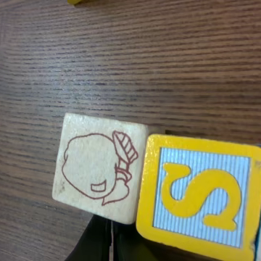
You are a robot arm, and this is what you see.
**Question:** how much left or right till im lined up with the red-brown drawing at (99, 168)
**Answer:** left 0.4 centimetres

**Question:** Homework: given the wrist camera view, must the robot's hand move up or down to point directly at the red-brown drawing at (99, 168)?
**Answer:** up

